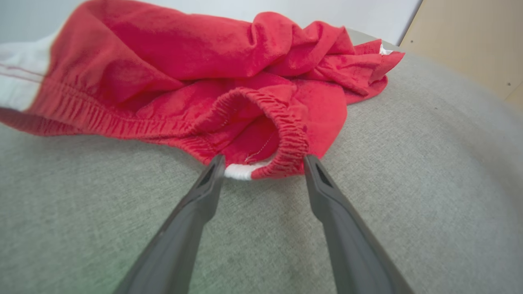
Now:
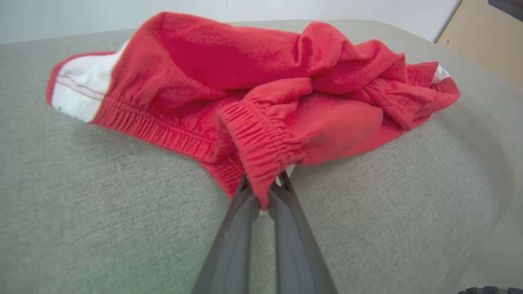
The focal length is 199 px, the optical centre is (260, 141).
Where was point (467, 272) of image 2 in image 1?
out of view
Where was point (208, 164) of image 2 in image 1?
moved
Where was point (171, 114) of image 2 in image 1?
moved
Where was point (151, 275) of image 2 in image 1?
out of view
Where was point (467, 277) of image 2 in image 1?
out of view
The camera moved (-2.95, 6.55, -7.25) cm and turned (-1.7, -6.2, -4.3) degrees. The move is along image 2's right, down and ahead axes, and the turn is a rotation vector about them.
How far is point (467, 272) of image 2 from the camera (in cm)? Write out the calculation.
In image 1: out of view, so can't triangulate
Depth by eye: about 11.3 cm
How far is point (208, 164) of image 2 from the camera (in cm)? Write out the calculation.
In image 1: it moved, so can't triangulate
Depth by eye: about 12.5 cm
